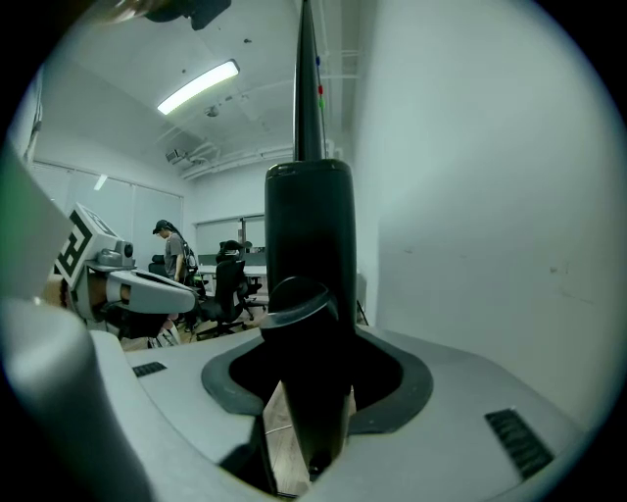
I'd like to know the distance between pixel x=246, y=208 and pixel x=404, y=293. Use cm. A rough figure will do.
296 cm
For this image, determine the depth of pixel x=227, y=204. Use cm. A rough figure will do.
About 283 cm from the camera.
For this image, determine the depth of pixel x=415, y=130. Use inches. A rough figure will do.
It's about 21 in away.
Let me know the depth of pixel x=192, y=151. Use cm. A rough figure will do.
234 cm, roughly.
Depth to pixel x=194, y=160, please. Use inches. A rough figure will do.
96 in or so.
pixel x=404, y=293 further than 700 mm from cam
yes
